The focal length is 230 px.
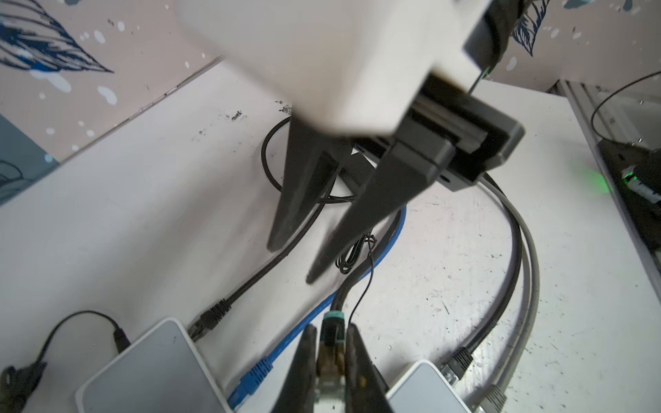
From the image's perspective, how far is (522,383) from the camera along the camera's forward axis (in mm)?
191

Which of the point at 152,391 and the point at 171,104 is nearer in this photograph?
the point at 152,391

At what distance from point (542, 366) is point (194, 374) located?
28.3 centimetres

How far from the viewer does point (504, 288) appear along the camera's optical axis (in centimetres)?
23.8

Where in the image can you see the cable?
[337,298]

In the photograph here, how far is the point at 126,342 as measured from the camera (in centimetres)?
19.2

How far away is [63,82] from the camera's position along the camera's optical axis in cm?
32.5

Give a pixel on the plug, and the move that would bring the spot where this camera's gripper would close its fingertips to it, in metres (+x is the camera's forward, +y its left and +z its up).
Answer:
(331, 343), offset (-0.013, -0.002, 0.005)

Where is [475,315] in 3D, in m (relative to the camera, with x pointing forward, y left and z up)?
(0.221, -0.140, -0.102)

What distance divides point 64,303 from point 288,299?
20.4 centimetres

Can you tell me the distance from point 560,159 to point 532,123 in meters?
0.088

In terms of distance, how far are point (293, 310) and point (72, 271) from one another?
0.223m

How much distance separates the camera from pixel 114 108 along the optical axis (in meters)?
0.386

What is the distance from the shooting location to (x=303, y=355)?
0.245 ft

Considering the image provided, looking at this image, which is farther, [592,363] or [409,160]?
[592,363]

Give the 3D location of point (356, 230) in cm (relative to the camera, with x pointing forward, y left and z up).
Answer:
(10.6, -1.2, -1.2)

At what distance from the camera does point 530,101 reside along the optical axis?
1.513 ft

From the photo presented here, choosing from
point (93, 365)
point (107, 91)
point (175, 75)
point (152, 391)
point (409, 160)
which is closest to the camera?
point (409, 160)

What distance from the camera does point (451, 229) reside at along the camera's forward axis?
278 millimetres

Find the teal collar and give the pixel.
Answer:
(332,318)
